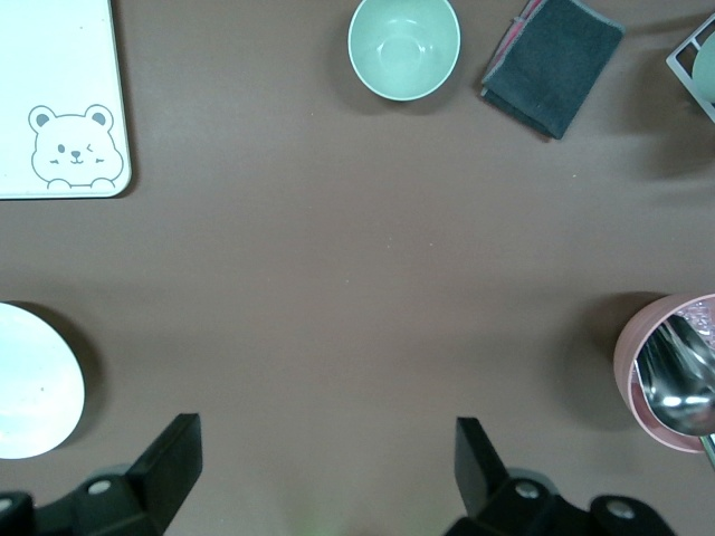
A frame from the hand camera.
Input: What's the z-distance of point (83, 65) from the camera? Roughly is fine. Say it as you would aloud.
Output: Twenty inches
Input: Need depth of point (390, 107) from the camera. Roughly is fine. Say it as you would aloud.
Output: Twenty inches
Input: What's the depth of point (136, 434) in this frame? Roughly is fine. Say it as you would aloud.
Output: Twenty-four inches
Input: Which one is closer up, point (612, 126) or point (523, 438)?
Output: Point (612, 126)
Input: Roughly how far is point (83, 65) from point (136, 434) in the actual scene? Roughly is fine. Say it as you would aloud.
Output: Nineteen inches
Input: From where this photo was taken, how far away is point (578, 402)? Roughly is fine. Say it as you would aloud.
Output: Twenty-three inches
Input: Checking: how far is point (694, 152) from my camera right now? Roughly is fine. Say it as you would aloud.
Output: Twenty-one inches
Input: What distance is there between point (578, 402) and point (523, 438)? Roughly is fine. Say it as you would aloud.
Output: Four inches
